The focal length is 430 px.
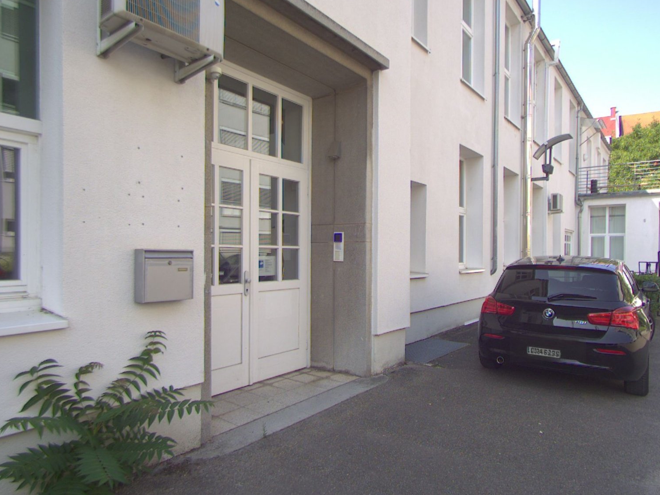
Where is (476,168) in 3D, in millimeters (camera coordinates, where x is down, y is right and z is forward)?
(-1664, 3219, 9535)

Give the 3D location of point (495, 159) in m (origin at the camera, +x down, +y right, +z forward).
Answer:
(-2.03, 3.96, 10.38)

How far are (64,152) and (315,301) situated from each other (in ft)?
11.0

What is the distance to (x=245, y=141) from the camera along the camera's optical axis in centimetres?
461

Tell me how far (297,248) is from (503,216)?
8394mm

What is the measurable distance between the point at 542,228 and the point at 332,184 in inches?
431

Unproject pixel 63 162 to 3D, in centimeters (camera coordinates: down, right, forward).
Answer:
(-45, -149, 243)

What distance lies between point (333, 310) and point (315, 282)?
0.40m

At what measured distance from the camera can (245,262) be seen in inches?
180

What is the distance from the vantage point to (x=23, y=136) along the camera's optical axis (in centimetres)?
262

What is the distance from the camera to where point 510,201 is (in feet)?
38.6

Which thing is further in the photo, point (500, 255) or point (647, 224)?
point (647, 224)

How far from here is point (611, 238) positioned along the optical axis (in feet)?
60.2

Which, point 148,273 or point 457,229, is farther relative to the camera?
point 457,229

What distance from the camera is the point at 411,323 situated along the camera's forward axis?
696 centimetres

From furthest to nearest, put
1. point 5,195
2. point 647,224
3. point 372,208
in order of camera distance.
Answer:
1. point 647,224
2. point 372,208
3. point 5,195

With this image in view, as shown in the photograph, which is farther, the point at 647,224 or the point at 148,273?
the point at 647,224

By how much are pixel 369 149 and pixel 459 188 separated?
5.27 metres

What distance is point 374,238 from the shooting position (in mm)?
5032

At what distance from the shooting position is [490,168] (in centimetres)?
994

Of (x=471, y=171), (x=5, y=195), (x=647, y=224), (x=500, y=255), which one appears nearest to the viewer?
(x=5, y=195)

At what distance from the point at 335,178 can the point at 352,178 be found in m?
0.25

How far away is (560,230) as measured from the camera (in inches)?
652
